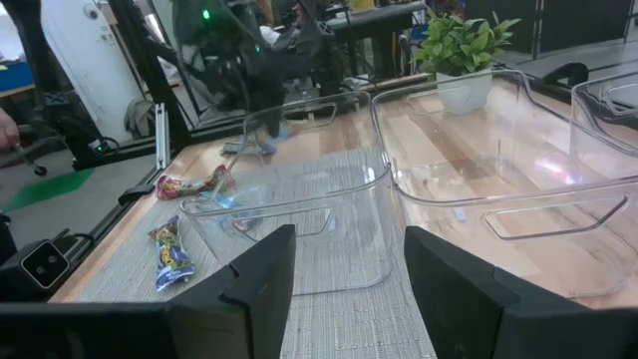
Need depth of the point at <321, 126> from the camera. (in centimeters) 70.3 cm
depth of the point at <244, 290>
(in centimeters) 6.3 cm
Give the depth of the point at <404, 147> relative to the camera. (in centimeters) 51.6 cm
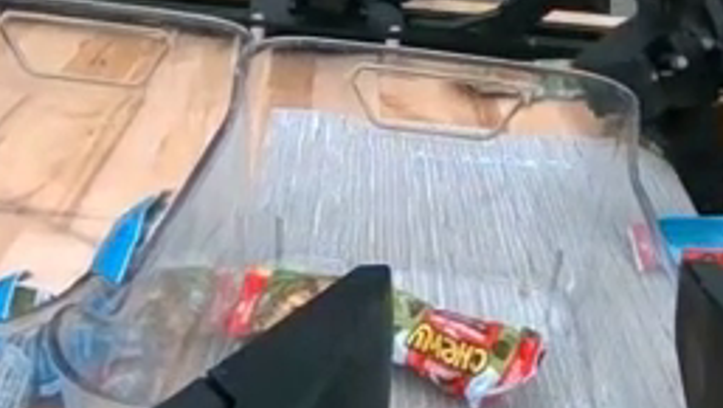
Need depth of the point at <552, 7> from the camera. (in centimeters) 74.8 cm
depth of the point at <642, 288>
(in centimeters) 44.5 cm
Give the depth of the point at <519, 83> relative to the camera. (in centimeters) 68.1 cm
